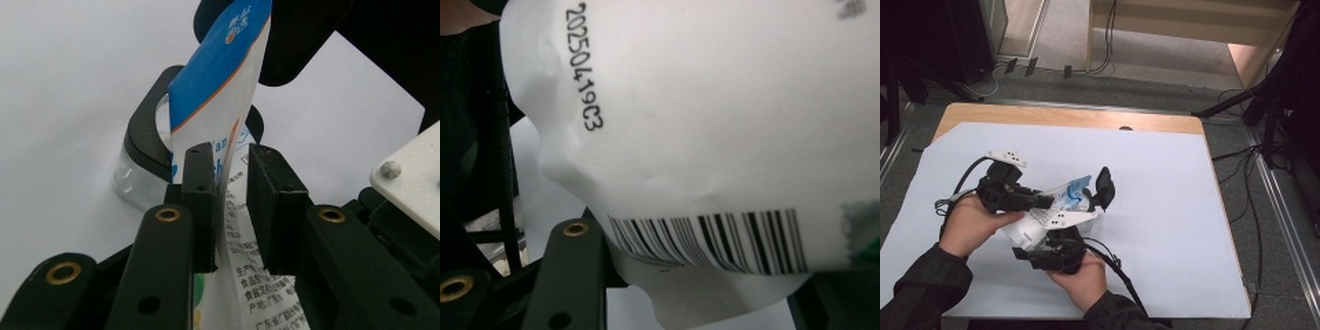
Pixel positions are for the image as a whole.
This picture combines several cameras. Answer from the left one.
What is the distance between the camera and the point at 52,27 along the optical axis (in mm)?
258

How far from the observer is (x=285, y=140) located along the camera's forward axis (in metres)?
0.315

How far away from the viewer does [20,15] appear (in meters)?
0.249

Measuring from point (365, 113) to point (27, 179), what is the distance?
38.4 cm

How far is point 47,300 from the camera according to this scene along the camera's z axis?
50 millimetres

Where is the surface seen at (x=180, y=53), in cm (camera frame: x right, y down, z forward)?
(-4.1, -11.7, 30.9)

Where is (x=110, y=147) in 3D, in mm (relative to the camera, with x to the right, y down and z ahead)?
(-87, -14, 232)

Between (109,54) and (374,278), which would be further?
(109,54)

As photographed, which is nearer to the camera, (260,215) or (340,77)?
(260,215)

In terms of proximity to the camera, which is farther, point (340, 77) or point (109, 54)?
point (340, 77)

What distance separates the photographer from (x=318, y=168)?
1.043ft

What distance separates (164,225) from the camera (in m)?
0.068

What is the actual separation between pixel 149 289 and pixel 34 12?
0.303 metres

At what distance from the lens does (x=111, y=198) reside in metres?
0.216

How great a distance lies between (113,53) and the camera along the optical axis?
273 mm

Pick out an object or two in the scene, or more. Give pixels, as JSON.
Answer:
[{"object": "pouch", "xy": [219, 76]}]

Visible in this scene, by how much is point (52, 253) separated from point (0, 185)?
5.8cm

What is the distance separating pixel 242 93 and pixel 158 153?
0.066m
